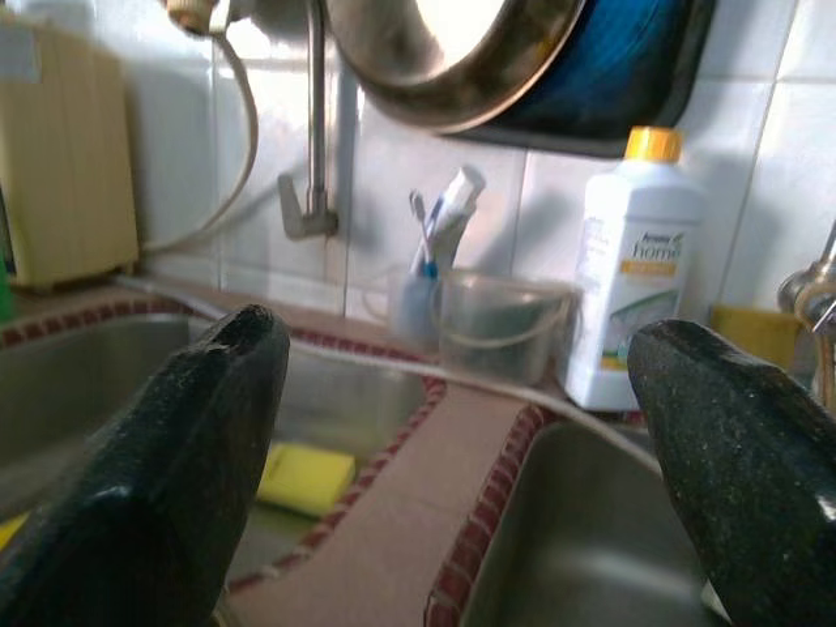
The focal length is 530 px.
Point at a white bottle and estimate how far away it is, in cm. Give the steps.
Position in the image: (636, 268)
Edge pixels: (619, 410), (653, 129)
Size in pixels = √((653 − 619)² + (410 − 129)²) = 283 px
Real size ≈ 22.7 cm
Distance = focal length × real size ÷ size in pixels = 530 × 22.7 ÷ 283 = 42.5 cm
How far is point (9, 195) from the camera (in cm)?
53.5
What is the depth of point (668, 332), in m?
0.090
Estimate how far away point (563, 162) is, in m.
0.497
